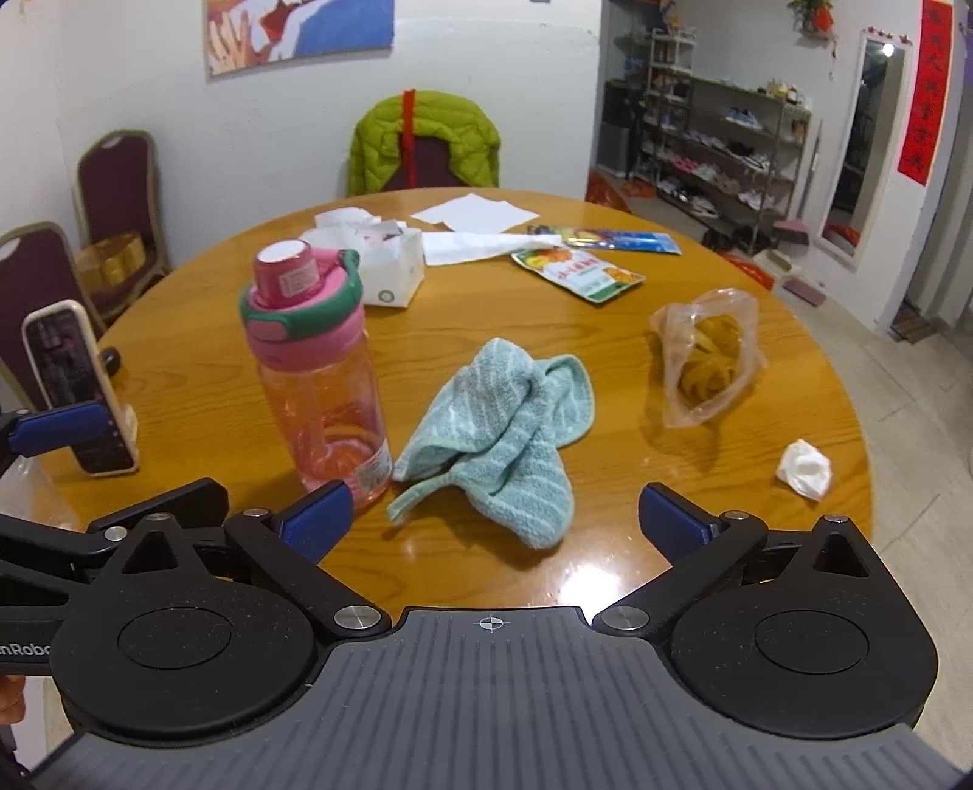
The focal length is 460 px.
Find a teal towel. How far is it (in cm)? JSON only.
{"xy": [491, 434], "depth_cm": 30.3}
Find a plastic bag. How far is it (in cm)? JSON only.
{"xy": [684, 322], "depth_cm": 34.9}
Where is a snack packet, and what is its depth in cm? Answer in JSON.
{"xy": [585, 275], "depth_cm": 56.1}
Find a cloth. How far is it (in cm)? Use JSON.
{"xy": [444, 116], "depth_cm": 134.1}
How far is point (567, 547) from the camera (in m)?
0.29
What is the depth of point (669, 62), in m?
2.73
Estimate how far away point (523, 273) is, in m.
0.57
